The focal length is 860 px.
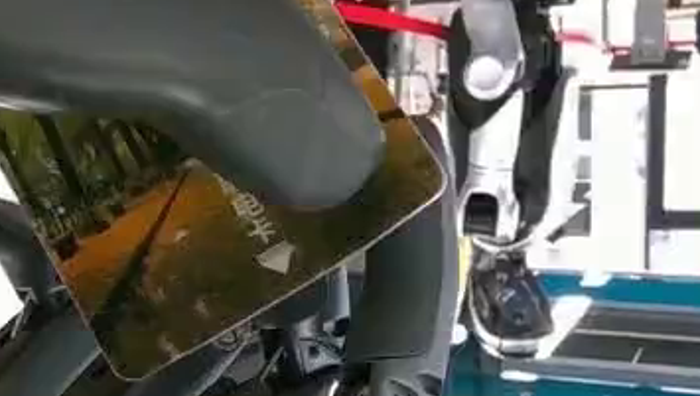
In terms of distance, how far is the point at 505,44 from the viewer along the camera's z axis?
1.667 meters

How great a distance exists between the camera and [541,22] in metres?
1.851

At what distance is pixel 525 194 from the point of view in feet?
5.874

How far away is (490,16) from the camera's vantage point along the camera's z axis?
5.470 feet

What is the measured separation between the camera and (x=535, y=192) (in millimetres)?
1799
